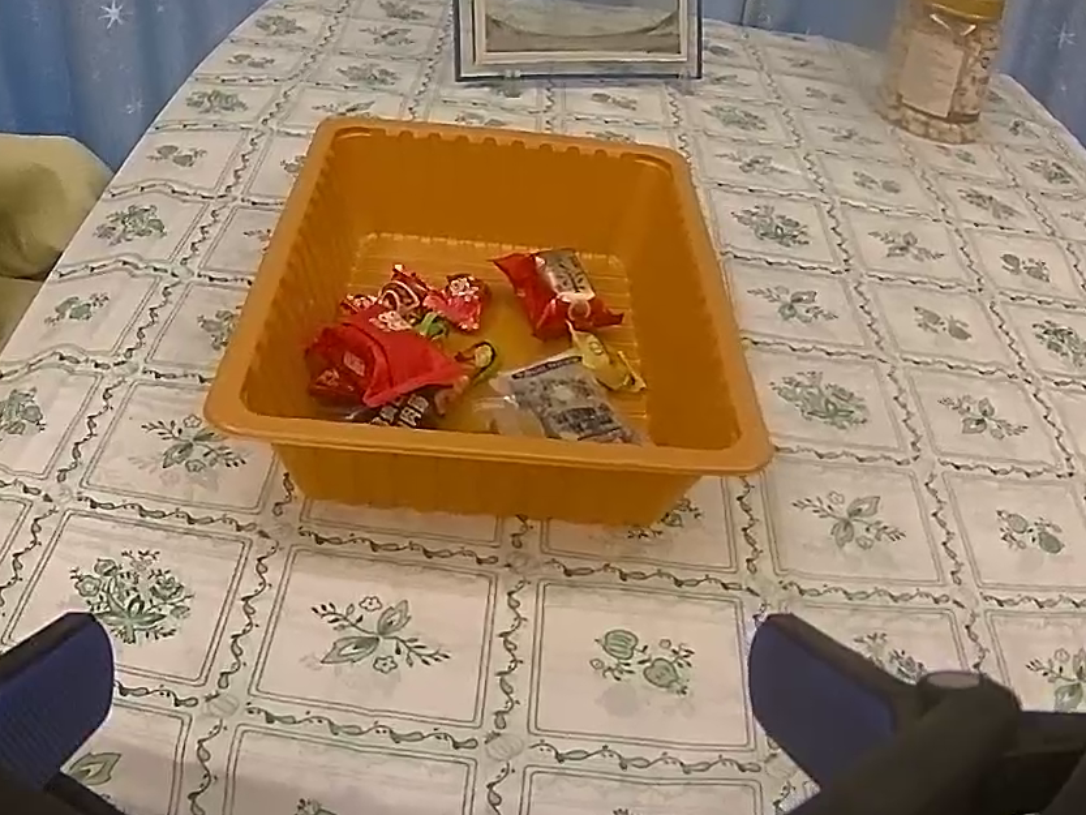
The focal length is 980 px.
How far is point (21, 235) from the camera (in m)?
1.085
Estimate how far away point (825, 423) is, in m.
0.470
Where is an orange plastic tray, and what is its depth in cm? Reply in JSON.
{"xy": [440, 198], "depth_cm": 56.7}
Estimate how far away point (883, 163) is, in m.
0.710
